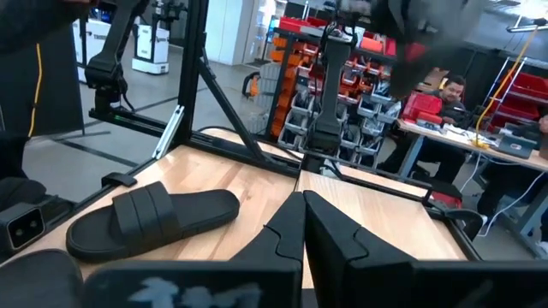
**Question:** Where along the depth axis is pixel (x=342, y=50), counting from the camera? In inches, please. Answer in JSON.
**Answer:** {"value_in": 28.7}

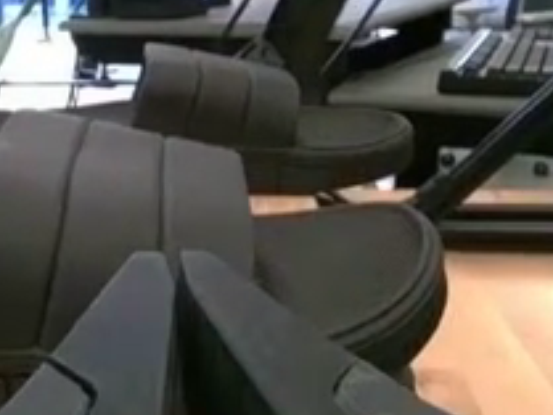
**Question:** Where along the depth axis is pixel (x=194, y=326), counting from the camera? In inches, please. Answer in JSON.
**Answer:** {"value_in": 3.6}

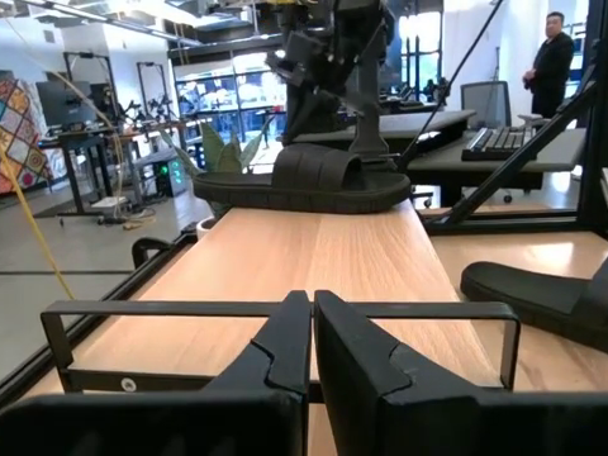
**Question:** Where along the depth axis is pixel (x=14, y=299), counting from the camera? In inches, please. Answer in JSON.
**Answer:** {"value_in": 97.8}

